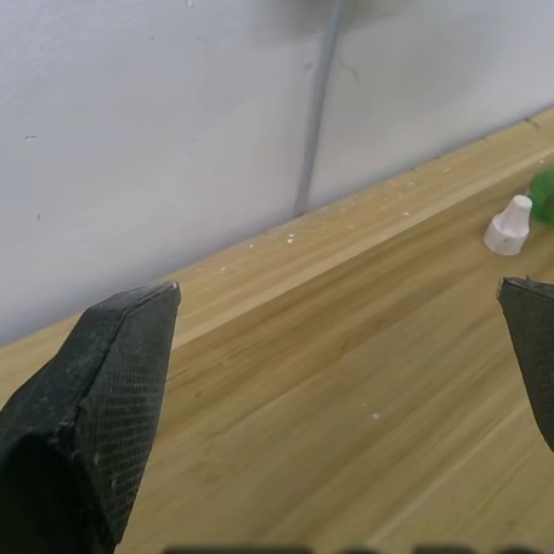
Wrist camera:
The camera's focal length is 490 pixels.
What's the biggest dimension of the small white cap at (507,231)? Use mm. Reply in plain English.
At its longest, the small white cap at (507,231) measures roughly 44 millimeters.
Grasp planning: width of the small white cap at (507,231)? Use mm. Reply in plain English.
Width-wise, the small white cap at (507,231) comes in at 25 millimeters.
